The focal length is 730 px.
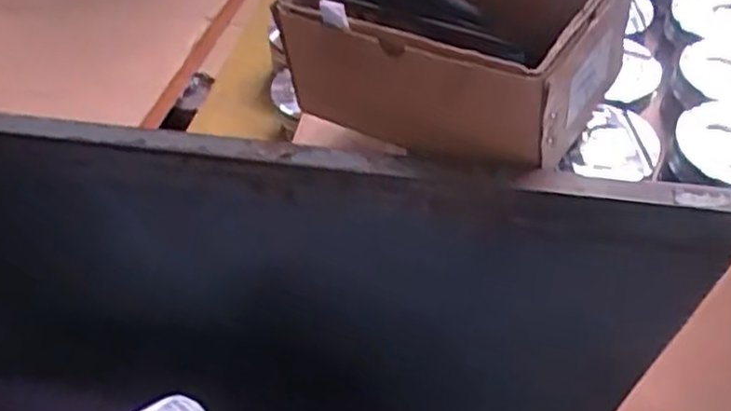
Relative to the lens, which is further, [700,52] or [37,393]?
[700,52]

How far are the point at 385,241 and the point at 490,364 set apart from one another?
13.2 cm

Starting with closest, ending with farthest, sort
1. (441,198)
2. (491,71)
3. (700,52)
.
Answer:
(491,71) → (441,198) → (700,52)

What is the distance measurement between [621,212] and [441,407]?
0.243 m

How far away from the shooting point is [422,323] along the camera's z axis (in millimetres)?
547

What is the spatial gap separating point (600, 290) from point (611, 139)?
0.348ft

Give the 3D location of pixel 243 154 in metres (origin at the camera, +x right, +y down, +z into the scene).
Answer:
(-0.074, -0.031, 0.453)

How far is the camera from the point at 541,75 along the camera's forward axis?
0.391m

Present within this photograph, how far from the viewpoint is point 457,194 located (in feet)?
1.432

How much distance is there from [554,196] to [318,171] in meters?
0.142

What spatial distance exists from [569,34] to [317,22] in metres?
0.157

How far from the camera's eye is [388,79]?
46.1 centimetres

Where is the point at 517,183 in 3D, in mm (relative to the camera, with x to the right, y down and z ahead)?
(90, -13, 423)

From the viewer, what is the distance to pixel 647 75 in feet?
1.946

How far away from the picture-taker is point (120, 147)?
0.459 m

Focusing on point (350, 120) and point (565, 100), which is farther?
point (350, 120)

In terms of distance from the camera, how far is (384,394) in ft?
1.962

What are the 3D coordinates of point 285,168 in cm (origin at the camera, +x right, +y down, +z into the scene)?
(-4.9, -2.3, 45.0)

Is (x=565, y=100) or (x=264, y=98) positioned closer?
(x=565, y=100)

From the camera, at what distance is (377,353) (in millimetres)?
580

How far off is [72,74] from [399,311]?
0.499m

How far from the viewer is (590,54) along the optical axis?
438 mm

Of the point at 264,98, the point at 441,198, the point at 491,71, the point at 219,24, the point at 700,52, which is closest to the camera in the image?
the point at 491,71
